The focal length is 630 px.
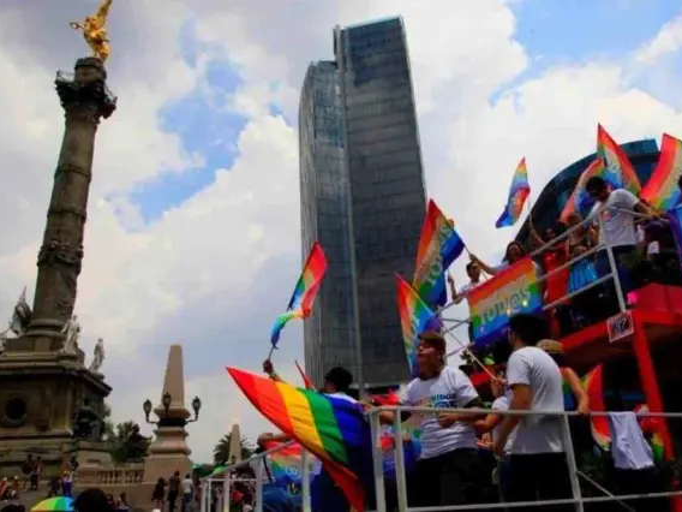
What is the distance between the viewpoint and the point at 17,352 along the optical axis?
33.4 m

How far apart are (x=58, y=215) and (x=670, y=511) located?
121ft

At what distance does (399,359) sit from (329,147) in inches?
1037

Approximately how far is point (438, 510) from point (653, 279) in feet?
14.0

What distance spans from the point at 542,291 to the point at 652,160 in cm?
3864

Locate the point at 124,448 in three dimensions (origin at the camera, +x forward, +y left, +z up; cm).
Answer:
(5047, 1729, -1538)

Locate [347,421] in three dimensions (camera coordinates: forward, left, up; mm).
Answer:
(3691, -39, -964)

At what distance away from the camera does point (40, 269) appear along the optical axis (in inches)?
1394

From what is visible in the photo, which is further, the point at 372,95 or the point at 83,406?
the point at 372,95

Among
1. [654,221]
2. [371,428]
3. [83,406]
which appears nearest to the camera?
[371,428]

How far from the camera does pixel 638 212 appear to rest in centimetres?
671

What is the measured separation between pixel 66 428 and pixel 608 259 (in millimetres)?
31262

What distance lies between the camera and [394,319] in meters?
65.8

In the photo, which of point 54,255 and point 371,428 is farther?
point 54,255

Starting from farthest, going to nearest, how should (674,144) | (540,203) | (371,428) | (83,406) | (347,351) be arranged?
1. (347,351)
2. (540,203)
3. (83,406)
4. (674,144)
5. (371,428)

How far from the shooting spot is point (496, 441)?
12.6ft

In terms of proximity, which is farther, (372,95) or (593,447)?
(372,95)

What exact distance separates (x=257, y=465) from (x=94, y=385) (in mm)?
32785

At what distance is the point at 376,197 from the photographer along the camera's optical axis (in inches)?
2780

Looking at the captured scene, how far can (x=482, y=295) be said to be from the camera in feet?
26.9

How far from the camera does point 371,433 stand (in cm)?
341

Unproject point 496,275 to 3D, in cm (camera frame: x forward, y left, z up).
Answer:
(782, -192, -24)

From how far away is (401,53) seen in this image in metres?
74.2
